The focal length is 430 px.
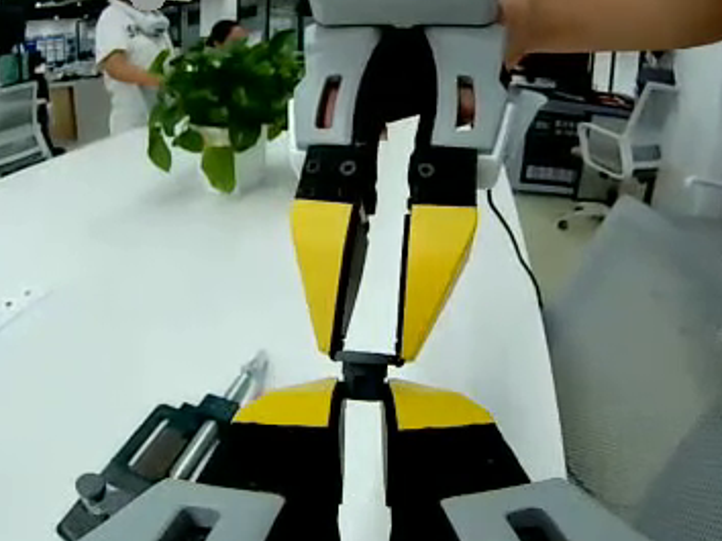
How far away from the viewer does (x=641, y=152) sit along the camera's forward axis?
195.0cm

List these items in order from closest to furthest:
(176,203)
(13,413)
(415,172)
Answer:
1. (415,172)
2. (13,413)
3. (176,203)

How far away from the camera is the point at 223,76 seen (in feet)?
2.14

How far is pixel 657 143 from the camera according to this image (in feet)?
6.46

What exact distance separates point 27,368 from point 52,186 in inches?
25.34

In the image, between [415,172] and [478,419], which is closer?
[478,419]

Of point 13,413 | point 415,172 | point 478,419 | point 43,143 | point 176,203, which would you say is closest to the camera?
point 478,419

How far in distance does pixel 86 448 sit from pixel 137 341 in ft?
0.47

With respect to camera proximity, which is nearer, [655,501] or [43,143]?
[655,501]

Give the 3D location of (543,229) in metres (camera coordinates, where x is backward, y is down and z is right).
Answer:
(-2.308, -0.207, 1.043)

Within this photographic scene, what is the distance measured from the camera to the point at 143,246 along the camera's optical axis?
0.58 m

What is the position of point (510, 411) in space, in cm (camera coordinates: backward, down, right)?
(-34.5, 12.5, 12.8)

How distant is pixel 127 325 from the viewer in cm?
41.4

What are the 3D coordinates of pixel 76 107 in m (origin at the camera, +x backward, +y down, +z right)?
(-3.687, -1.639, -3.103)

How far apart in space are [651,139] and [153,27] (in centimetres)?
251.9

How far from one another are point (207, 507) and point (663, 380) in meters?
0.33

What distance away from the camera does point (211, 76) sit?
0.65 m

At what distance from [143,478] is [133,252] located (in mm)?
416

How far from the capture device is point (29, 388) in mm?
305

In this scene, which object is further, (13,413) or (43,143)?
(43,143)

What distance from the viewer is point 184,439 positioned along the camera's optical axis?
272 millimetres

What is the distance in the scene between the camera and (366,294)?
50.4 centimetres

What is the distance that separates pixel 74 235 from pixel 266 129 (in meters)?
0.40
